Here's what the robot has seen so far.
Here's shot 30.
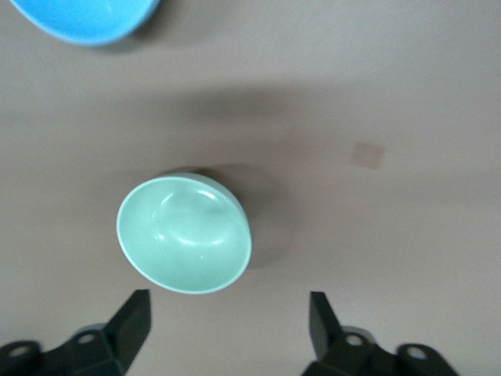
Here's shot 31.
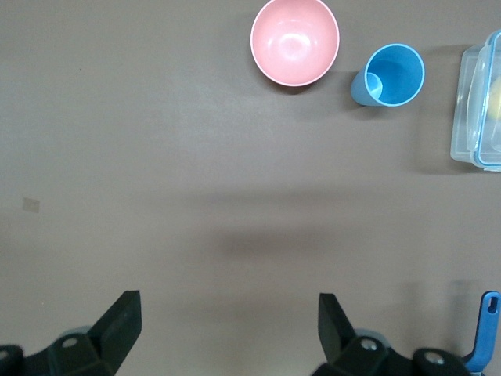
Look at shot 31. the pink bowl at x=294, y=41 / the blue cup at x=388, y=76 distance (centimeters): 16
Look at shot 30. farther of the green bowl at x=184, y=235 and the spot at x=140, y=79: green bowl at x=184, y=235
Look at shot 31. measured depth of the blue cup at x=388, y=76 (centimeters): 48
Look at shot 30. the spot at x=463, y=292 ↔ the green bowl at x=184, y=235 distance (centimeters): 33
